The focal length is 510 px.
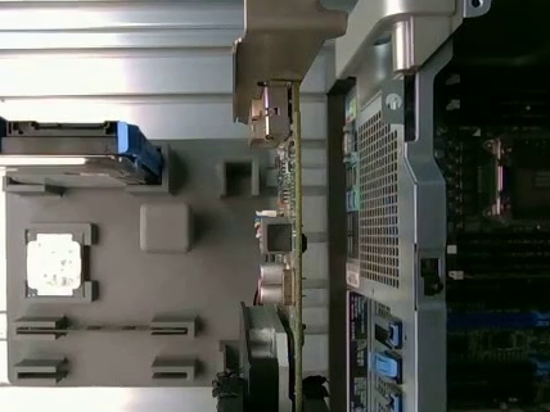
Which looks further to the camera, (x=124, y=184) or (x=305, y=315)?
(x=305, y=315)

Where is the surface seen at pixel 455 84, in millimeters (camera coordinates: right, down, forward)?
(143, -96, 419)

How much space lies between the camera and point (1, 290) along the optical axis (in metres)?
0.41

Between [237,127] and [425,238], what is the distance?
21.5cm

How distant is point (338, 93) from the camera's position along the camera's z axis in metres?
0.42

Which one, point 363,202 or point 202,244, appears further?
point 202,244

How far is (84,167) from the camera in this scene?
11.34 inches

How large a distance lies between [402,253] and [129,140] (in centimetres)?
16.3

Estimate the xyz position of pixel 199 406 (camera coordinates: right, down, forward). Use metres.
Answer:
(-0.064, 0.172, 0.418)

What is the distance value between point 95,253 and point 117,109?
0.12 m

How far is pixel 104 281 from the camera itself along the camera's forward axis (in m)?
0.41

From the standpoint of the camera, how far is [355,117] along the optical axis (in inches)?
15.64

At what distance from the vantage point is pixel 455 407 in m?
0.42

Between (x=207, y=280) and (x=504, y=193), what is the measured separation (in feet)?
0.84

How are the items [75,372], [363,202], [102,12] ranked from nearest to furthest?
[363,202]
[75,372]
[102,12]

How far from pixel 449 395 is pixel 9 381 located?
360 millimetres

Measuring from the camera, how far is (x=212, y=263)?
1.390ft

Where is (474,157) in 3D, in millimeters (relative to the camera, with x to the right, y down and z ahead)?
(164, -40, 431)

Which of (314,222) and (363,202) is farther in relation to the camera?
(314,222)

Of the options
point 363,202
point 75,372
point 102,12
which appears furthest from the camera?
point 102,12

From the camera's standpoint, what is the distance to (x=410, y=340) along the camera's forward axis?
0.905 feet

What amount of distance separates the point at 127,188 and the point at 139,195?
24 mm

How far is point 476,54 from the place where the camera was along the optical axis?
16.38 inches
